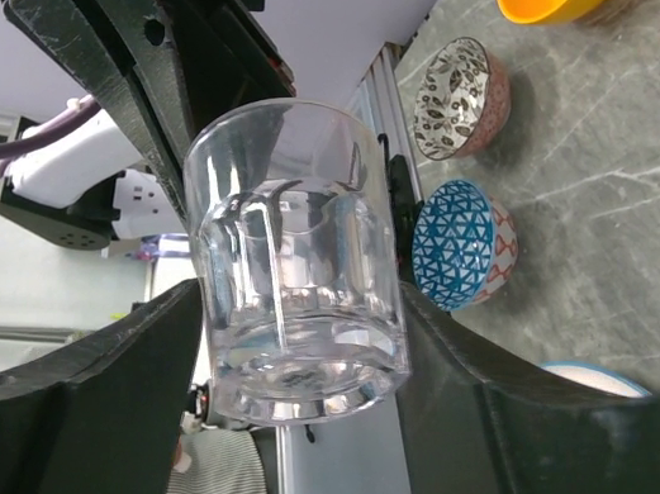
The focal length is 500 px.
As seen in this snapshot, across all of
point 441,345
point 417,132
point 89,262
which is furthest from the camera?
point 89,262

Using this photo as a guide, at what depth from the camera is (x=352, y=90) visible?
812mm

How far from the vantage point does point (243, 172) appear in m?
0.124

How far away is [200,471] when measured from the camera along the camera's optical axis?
43.65 inches

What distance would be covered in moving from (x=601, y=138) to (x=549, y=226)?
8.0 cm

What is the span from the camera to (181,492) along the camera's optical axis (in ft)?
3.479

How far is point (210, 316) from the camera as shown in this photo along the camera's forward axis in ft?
0.406

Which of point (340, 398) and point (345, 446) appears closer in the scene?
point (340, 398)

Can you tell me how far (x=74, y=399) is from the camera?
0.067 meters

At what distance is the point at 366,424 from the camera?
661 mm

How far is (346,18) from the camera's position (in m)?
0.686

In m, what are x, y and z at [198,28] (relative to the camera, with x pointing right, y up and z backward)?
(-0.051, 0.085, -0.187)

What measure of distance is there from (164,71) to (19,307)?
2747 millimetres

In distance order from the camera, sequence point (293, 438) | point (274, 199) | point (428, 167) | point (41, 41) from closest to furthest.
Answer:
point (274, 199)
point (41, 41)
point (428, 167)
point (293, 438)

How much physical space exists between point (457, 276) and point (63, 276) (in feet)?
8.420

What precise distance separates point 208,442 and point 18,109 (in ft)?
2.680

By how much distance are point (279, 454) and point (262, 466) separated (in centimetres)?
24.0

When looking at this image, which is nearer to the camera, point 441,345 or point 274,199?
point 441,345

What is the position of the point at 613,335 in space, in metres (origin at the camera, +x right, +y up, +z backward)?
(0.201, -0.062, -0.360)

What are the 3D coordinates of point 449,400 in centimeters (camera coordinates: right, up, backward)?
(1.9, -2.4, -7.9)

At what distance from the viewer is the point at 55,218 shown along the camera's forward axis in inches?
18.09

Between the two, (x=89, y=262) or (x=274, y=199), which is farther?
(x=89, y=262)

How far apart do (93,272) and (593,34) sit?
268.0cm
